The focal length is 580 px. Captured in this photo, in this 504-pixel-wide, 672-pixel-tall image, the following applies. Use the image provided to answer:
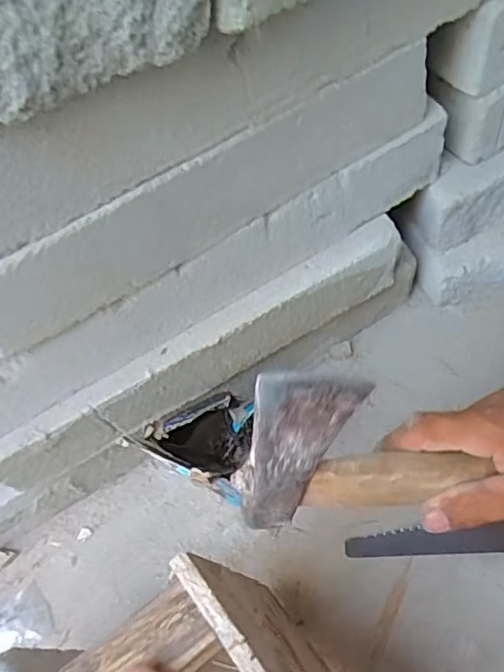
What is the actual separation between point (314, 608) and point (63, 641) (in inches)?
9.04

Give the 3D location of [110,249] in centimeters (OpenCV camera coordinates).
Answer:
(-8.5, -5.1, 40.4)

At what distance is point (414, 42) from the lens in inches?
16.06

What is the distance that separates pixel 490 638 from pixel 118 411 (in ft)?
1.241

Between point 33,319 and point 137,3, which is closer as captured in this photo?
point 137,3

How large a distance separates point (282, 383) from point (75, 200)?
177 mm

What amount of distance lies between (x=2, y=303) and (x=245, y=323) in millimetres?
183

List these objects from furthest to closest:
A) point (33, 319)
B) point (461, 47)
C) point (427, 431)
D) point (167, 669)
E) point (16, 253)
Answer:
point (461, 47) > point (33, 319) > point (16, 253) > point (427, 431) > point (167, 669)

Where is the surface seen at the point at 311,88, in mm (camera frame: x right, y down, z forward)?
(44, -156, 398)

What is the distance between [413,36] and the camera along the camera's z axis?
15.90 inches

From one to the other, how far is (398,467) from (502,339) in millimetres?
366

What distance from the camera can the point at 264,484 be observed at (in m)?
0.296

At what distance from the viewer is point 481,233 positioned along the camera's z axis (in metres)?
0.586

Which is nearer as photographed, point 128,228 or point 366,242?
point 128,228

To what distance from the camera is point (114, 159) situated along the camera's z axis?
1.195ft

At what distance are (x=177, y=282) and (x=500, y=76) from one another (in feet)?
1.001

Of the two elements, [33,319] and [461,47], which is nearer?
[33,319]

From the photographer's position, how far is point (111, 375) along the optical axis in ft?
1.624

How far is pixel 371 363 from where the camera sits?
61.8 cm

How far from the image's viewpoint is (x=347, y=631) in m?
0.488

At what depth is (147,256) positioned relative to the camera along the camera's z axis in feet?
1.397

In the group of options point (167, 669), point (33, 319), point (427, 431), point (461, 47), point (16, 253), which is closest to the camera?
point (167, 669)

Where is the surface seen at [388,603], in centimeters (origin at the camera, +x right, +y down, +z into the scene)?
(12.6, 24.6, 49.2)
